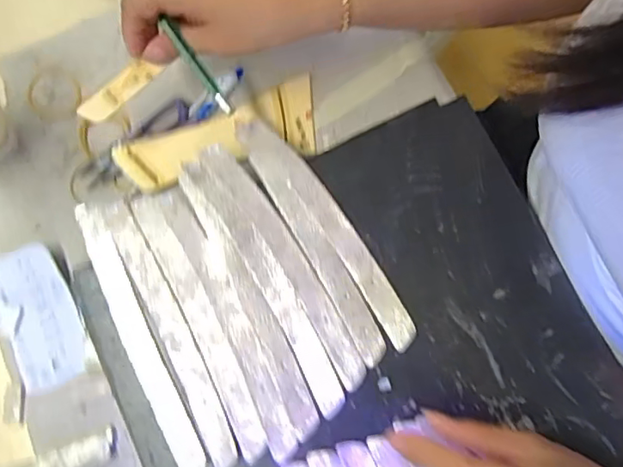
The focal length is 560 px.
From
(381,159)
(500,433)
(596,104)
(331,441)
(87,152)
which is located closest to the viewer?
(596,104)

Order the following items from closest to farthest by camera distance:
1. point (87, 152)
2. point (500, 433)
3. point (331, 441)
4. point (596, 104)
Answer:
1. point (596, 104)
2. point (500, 433)
3. point (331, 441)
4. point (87, 152)

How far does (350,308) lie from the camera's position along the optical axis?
37.1 centimetres

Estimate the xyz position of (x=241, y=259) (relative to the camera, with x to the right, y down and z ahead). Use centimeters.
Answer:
(-4.7, 1.8, 38.1)

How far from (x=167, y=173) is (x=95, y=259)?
89 millimetres

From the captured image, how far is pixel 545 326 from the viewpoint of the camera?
14.32 inches

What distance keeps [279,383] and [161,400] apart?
78 mm

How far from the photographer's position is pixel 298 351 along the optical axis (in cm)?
36.7

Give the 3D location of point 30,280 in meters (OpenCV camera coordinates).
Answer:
(-0.207, 0.035, 0.423)

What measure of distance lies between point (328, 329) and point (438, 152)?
0.475 ft

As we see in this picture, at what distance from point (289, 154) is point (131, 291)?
14.3cm

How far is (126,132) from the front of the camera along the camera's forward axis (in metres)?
0.45

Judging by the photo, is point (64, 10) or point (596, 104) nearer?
point (596, 104)

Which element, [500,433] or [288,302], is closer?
[500,433]

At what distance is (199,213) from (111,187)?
0.10 meters

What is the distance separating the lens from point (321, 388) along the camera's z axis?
0.36m

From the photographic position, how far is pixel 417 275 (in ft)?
1.23

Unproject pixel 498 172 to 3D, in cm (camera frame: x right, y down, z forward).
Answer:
(13.1, -4.2, 38.4)

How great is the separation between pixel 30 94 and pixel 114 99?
0.381 ft

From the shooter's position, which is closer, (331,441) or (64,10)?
(331,441)

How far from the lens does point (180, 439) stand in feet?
1.20

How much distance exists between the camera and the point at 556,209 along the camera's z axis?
382 mm

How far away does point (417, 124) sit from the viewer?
401mm
